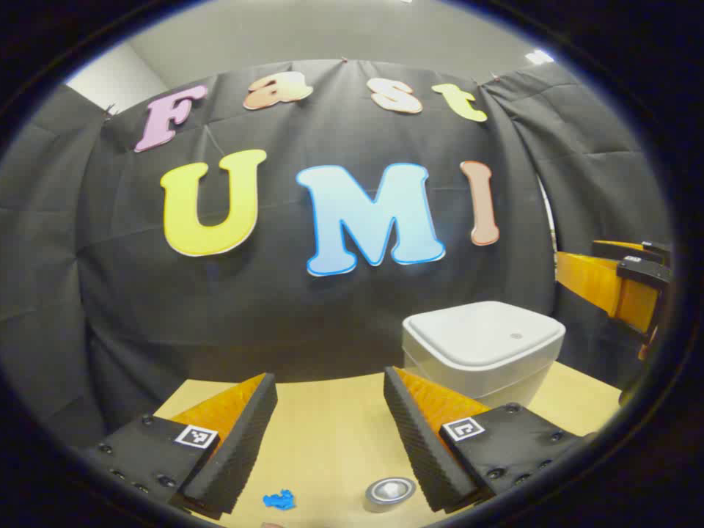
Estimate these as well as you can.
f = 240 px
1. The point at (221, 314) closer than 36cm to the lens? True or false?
False.
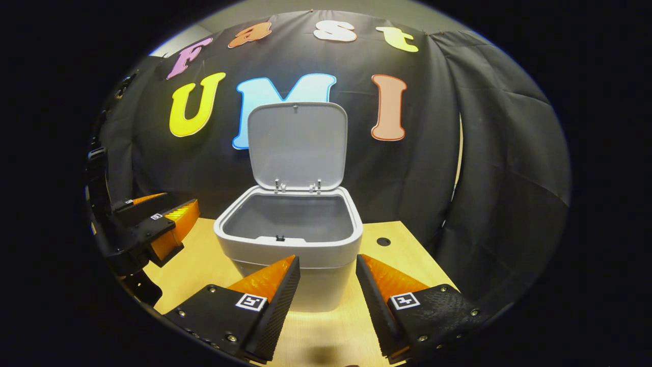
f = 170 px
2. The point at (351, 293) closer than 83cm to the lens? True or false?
True.
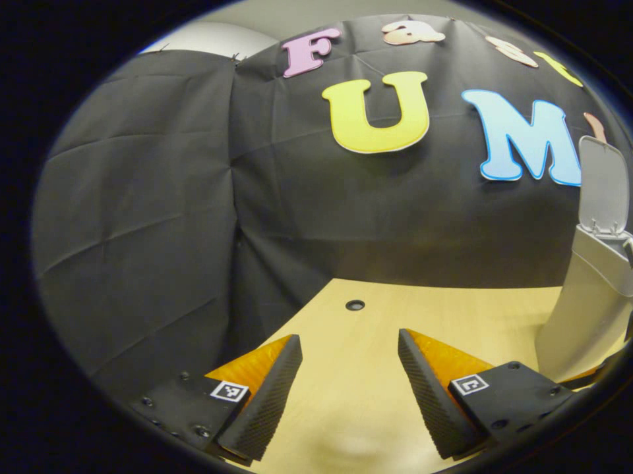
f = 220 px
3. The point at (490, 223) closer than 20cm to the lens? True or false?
False.
